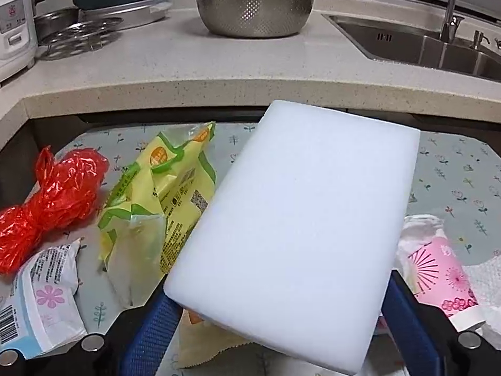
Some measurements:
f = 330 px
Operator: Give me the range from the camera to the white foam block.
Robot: 0.098 meters
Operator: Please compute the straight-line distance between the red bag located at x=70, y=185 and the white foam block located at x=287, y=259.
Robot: 0.256 meters
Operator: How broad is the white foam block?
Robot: 0.064 meters
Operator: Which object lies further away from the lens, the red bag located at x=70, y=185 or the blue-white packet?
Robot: The red bag
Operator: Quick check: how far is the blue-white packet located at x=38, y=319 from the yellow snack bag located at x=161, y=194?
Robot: 0.134 meters
